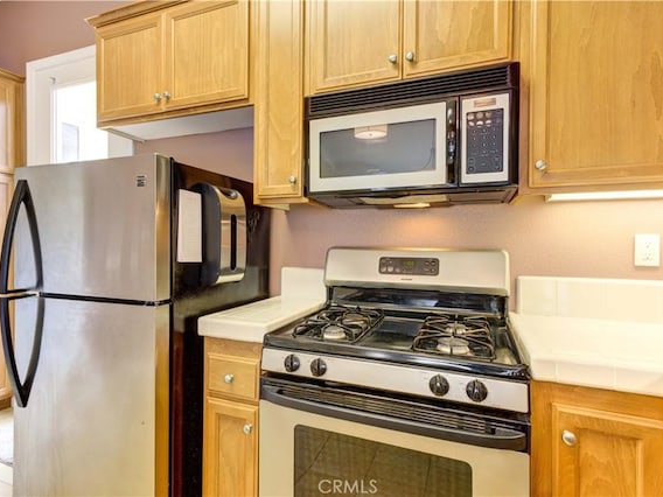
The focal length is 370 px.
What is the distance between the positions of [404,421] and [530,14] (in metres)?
1.34

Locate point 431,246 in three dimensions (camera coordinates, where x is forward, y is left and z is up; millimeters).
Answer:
(1706, -450, 7)

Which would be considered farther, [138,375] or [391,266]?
[391,266]

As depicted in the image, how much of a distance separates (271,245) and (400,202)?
2.47ft

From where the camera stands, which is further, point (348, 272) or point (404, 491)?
point (348, 272)

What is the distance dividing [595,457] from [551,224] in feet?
2.88

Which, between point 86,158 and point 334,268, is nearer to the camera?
point 334,268

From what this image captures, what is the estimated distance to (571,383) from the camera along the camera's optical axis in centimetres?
98

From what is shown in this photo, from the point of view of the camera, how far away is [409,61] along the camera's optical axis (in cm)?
135

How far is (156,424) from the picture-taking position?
1282 millimetres

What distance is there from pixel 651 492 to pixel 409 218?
117 cm

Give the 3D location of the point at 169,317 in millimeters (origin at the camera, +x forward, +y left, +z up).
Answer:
(1306, 577, -248)

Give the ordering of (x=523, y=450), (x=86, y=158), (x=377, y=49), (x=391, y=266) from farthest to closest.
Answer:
(x=86, y=158) → (x=391, y=266) → (x=377, y=49) → (x=523, y=450)

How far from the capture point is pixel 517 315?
1.52m

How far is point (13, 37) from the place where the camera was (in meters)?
2.69

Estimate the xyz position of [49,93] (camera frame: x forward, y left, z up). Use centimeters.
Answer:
(253, 197, 108)

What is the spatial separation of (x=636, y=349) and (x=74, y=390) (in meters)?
1.89

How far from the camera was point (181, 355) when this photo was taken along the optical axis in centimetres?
135

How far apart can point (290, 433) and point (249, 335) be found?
34cm

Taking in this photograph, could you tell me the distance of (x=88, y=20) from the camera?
183 centimetres

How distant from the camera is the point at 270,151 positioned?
155 centimetres

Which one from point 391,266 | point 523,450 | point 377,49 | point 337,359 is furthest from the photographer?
point 391,266

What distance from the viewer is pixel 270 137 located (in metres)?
1.54
